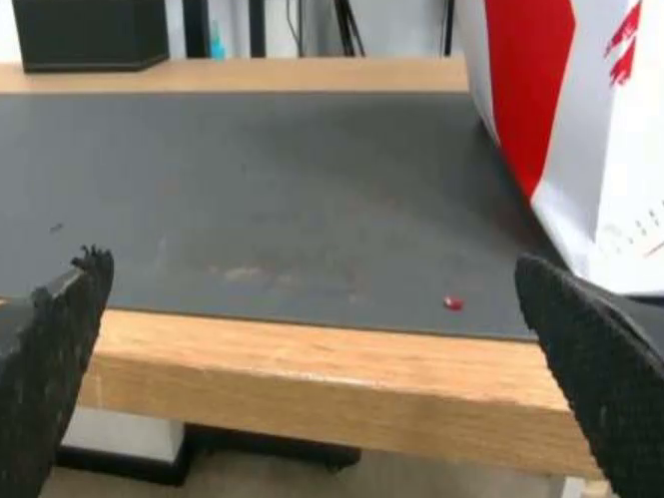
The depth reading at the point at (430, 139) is 0.45 metres.
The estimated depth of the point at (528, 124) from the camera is 0.26 metres.
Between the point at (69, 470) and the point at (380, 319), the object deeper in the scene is the point at (69, 470).
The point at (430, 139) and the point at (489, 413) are 0.27 metres apart.
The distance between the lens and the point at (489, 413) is 0.21 metres.
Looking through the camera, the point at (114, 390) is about 0.23 metres away.
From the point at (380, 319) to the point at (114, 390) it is 0.14 metres.
